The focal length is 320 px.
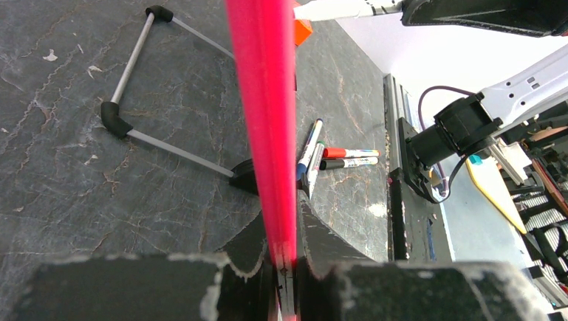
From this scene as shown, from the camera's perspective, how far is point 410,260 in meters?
0.39

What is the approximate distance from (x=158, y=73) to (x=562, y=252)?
11.620 feet

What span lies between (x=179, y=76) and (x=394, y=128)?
1.442 feet

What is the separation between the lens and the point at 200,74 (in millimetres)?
300

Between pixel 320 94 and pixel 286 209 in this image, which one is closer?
pixel 286 209

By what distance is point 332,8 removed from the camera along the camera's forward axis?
0.13 metres

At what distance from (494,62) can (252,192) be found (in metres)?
0.77

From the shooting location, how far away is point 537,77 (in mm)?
439

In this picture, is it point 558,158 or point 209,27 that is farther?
point 558,158

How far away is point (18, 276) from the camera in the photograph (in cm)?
14.5

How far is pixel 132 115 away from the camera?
227mm

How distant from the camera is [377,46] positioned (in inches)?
30.31

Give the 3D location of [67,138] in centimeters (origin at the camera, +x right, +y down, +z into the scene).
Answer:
(-12.7, -1.3, 18.9)

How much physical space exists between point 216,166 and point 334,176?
0.525 ft

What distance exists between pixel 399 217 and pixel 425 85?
20.79 inches

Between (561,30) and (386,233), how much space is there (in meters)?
0.28

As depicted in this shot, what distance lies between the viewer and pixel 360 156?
41.9cm

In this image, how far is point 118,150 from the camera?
0.21 m

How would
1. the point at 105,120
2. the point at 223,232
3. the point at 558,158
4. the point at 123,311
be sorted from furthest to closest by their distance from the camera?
the point at 558,158 > the point at 223,232 > the point at 105,120 > the point at 123,311

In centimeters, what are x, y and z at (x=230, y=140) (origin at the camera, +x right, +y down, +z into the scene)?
(-4.6, -1.8, 28.2)

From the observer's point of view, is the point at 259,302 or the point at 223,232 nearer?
the point at 259,302

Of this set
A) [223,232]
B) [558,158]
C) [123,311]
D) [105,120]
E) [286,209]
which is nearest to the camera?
[123,311]

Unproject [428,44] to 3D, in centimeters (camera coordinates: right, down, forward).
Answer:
(34.6, -27.8, 75.3)
